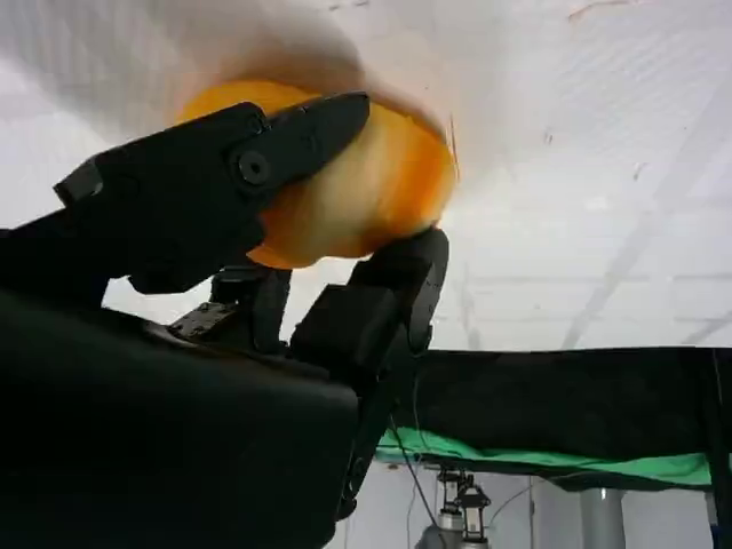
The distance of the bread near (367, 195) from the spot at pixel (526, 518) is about 1.768 m.
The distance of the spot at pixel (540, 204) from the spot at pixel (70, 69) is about 0.178 m.
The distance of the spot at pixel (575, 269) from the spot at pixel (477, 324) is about 0.134 m.
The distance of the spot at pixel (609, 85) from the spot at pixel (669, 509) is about 1.647 m.
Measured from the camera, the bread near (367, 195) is 0.126 m away.
